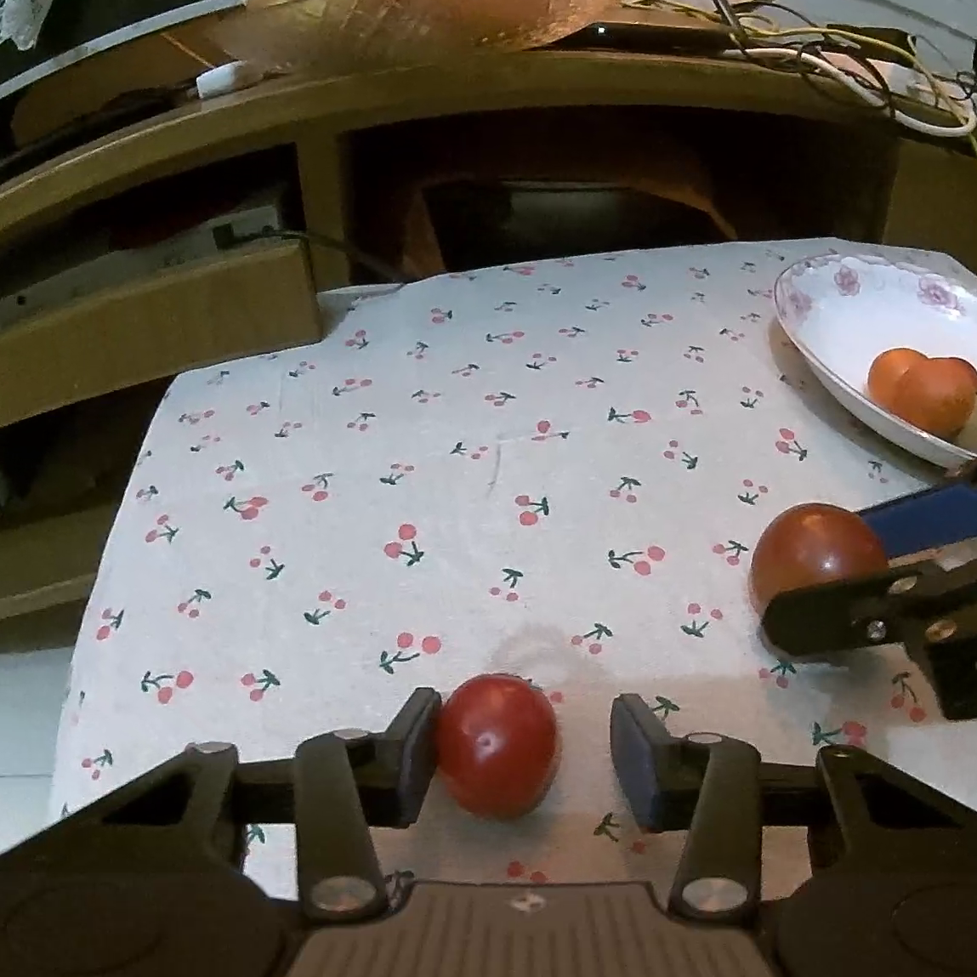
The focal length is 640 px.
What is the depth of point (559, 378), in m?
0.275
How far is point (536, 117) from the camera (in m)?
0.390
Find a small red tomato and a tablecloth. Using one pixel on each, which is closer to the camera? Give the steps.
Small red tomato: pixel (497, 747), depth ≈ 13.5 cm
Tablecloth: pixel (480, 444), depth ≈ 24.7 cm
Depths: 13.5 < 24.7
Closer: small red tomato
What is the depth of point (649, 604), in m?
0.196
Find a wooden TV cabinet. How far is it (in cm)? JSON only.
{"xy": [436, 112], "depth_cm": 27.4}
